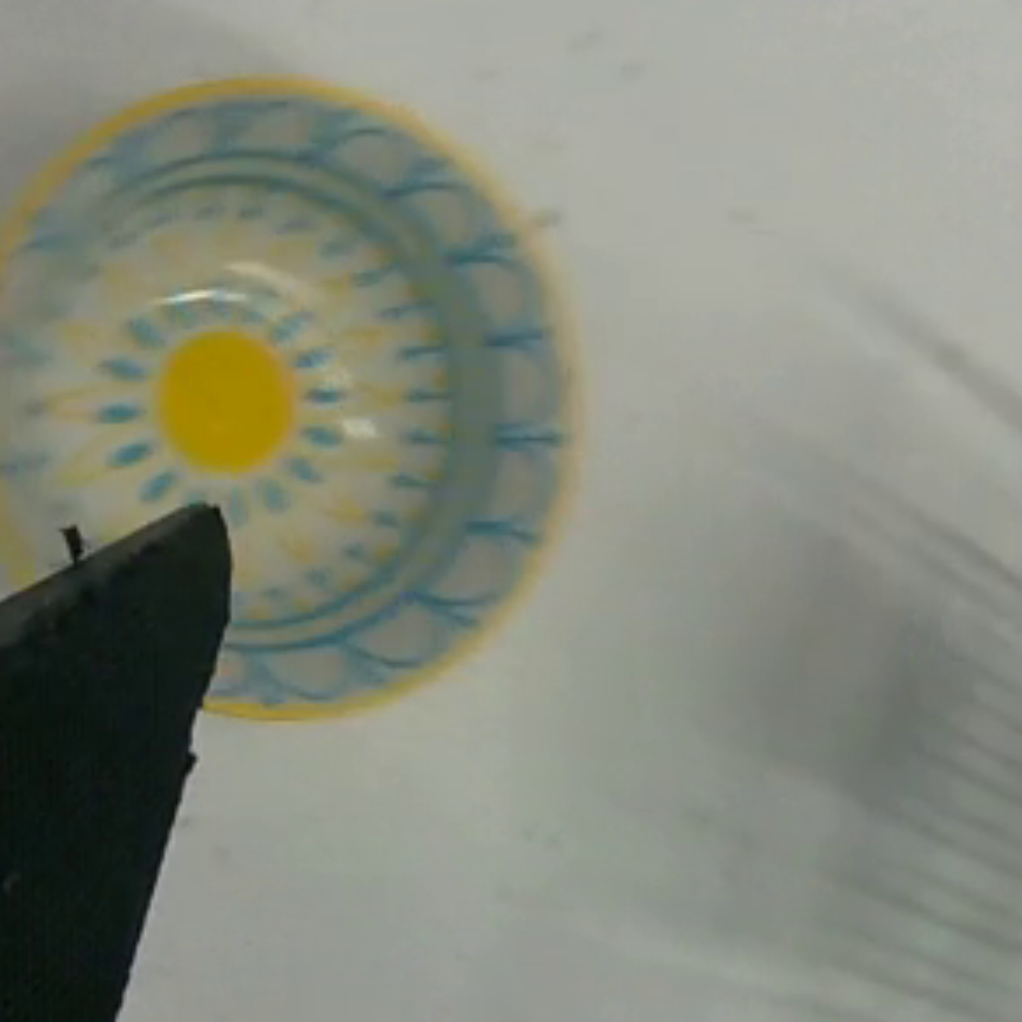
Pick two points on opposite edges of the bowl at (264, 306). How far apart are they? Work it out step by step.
True size ~ 11.9 cm
Edges: (11, 210), (534, 562)
Size in pixels = sqrt((534 - 11)**2 + (562 - 210)**2) = 630 px
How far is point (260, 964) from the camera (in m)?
0.296
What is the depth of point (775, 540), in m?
0.402
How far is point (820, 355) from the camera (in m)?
0.422
